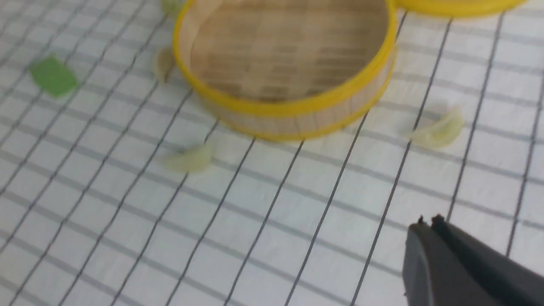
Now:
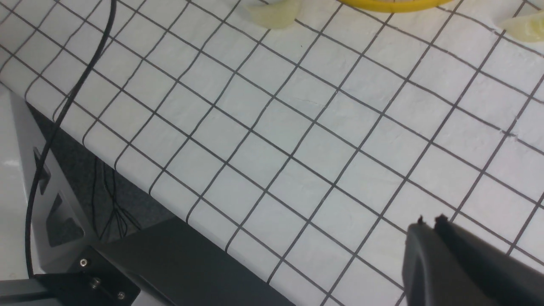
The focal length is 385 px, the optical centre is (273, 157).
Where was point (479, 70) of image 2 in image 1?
[396, 180]
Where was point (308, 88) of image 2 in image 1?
[236, 225]
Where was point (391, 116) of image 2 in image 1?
[322, 240]
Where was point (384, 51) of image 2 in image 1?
[302, 176]
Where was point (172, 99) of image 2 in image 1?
[96, 258]
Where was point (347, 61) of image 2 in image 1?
[269, 191]
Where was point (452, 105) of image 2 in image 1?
[380, 220]
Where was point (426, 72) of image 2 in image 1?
[347, 191]
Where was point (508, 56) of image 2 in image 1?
[419, 164]
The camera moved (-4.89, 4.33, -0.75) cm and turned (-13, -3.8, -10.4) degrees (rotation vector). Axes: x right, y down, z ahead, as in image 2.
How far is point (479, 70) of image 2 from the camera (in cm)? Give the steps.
Match in image 1: (396, 180)
Lens distortion: small
Corrected for the turn = (396, 180) rotated by (13, 3.8, 10.4) degrees = (427, 117)
Disparity in x = 427 - 479 = -52 px
Pixels from centre = 427 - 273 = 154 px
Depth = (focal length · move right - pixels from centre · move ahead) / disparity = (385 · (-4.89) - 154 · (-0.75)) / (-52) = (-1882.65 - (-115.5)) / (-52) = -1767.15 / (-52) = 34.0 cm
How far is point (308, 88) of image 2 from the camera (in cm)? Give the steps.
Match in image 1: (236, 225)
Lens distortion: small
Corrected for the turn = (236, 225) rotated by (13, 3.8, 10.4) degrees = (258, 132)
Disparity in x = 258 - 308 = -50 px
Pixels from centre = 258 - 273 = -15 px
Depth = (focal length · move right - pixels from centre · move ahead) / disparity = (385 · (-4.89) - (-15) · (-0.75)) / (-50) = (-1882.65 - 11.25) / (-50) = -1893.9 / (-50) = 37.9 cm
